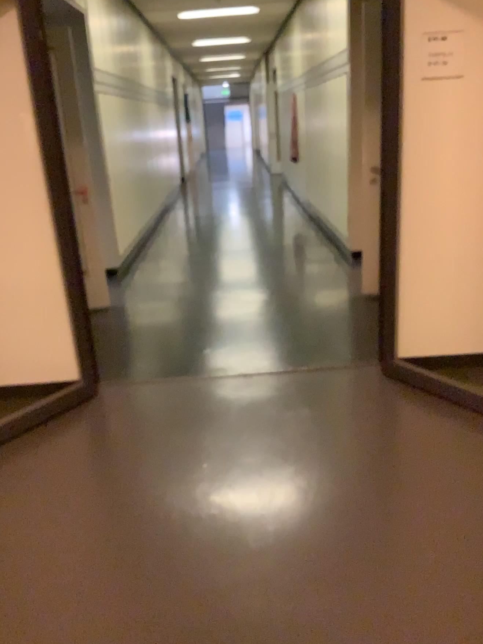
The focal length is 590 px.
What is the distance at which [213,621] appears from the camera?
185 cm

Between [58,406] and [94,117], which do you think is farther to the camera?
[94,117]

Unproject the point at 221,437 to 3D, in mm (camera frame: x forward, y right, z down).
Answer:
(2894, -97, 556)

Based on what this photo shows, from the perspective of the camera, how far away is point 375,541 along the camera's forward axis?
2.13 metres

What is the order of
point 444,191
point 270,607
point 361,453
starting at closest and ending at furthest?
point 270,607, point 361,453, point 444,191

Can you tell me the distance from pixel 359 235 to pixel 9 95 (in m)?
2.75

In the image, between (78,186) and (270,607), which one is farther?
(78,186)

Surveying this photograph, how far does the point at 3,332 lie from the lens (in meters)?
3.31

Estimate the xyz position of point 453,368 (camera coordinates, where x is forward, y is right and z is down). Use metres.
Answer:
(3.32, 1.18, 0.26)

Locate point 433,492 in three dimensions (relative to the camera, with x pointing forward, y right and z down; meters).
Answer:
(2.37, 0.76, 0.67)

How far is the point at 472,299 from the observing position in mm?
3303

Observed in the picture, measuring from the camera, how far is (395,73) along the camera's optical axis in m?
2.91

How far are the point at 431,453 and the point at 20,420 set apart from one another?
199cm

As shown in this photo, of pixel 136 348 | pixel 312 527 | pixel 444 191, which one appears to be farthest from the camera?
pixel 136 348

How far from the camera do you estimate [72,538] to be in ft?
7.35

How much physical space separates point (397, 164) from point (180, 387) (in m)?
1.71

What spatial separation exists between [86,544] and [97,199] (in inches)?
132

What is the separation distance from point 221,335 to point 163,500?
6.07 ft

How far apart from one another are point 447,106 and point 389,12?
540 mm

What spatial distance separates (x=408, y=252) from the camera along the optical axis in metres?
3.20

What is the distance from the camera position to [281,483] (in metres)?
2.49

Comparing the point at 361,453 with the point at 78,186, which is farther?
the point at 78,186

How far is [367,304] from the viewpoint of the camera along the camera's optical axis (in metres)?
4.54
